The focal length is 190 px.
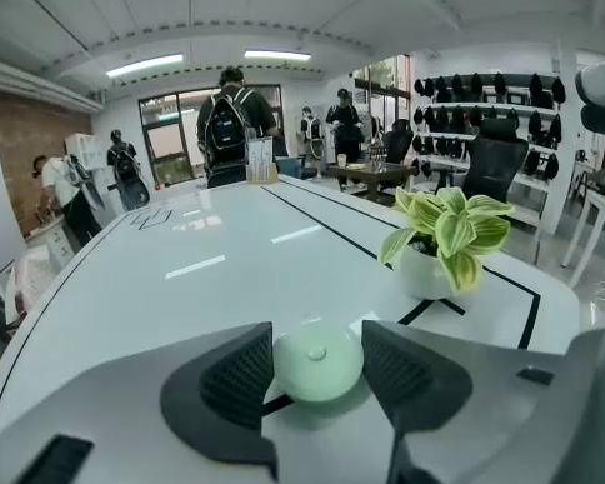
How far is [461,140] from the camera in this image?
1827 mm

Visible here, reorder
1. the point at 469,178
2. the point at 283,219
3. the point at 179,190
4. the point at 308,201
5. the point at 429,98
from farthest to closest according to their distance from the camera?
the point at 179,190 → the point at 429,98 → the point at 469,178 → the point at 308,201 → the point at 283,219

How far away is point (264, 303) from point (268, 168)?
0.500 metres

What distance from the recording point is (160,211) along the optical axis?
1.438 ft

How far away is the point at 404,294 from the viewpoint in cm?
13.9

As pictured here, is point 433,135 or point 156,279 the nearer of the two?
point 156,279

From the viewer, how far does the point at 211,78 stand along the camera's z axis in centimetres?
333.3

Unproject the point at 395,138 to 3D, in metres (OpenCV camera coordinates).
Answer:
(1.071, -1.206, 1.858)

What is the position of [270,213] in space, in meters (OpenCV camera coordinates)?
(-0.058, -0.052, 0.337)

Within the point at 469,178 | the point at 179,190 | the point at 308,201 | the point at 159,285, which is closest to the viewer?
the point at 159,285

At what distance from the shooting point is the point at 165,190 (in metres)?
4.009

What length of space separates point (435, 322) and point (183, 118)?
17.818ft

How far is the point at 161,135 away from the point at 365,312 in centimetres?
552.5

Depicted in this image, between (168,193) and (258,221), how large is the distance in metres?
5.028

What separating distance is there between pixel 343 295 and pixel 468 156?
3074mm

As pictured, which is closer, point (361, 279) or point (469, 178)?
point (361, 279)

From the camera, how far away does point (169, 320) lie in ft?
0.455

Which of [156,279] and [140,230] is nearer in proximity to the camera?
[156,279]

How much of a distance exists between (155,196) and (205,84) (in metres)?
2.918

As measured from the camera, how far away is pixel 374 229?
24.2 centimetres

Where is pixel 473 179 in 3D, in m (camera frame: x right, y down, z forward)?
(1.432, -0.516, 1.188)

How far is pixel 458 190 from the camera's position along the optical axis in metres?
0.112

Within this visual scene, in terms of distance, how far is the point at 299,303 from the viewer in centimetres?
14.8
